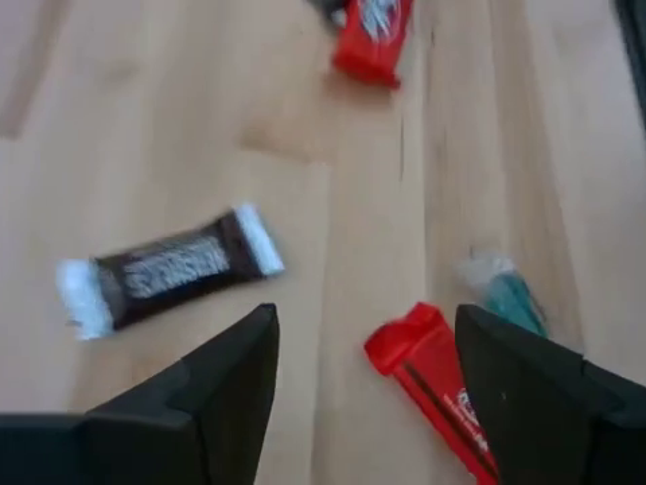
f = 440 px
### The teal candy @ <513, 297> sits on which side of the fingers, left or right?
Right

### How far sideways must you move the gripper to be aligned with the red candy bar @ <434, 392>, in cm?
3.0 cm right

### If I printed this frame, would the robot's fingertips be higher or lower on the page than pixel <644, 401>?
Higher

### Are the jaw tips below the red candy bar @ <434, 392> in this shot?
No

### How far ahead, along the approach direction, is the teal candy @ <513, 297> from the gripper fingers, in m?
Approximately 0.069 m

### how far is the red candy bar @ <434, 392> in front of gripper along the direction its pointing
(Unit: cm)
Approximately 4.2 cm

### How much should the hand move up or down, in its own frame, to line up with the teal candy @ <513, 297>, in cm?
2.7 cm down

